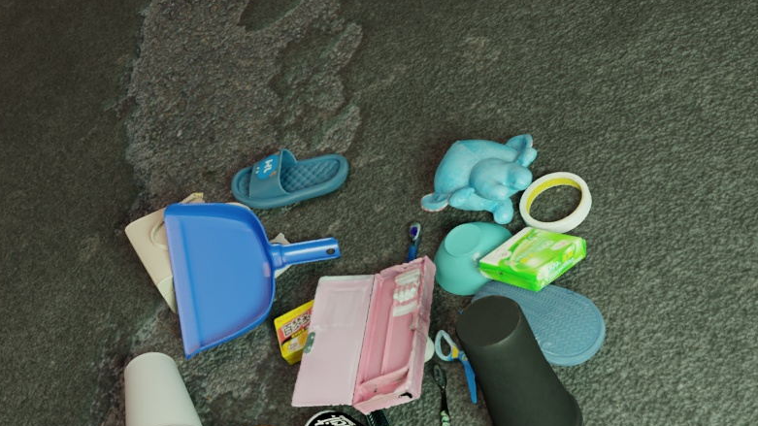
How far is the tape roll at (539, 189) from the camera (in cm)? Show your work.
Opposite edges: (519, 203), (591, 203)
Actual span ≈ 9.9 cm
Span in the image = 591 - 519 = 72 px
Focal length ≈ 890 px
Distance = focal length × actual span / span in the image = 890 × 9.9 / 72 = 122.4 cm
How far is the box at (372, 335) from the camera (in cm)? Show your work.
Opposite edges: (363, 274), (363, 413)
Actual span ≈ 18.5 cm
Span in the image = 413 - 274 = 139 px
Distance = focal length × actual span / span in the image = 890 × 18.5 / 139 = 118.5 cm
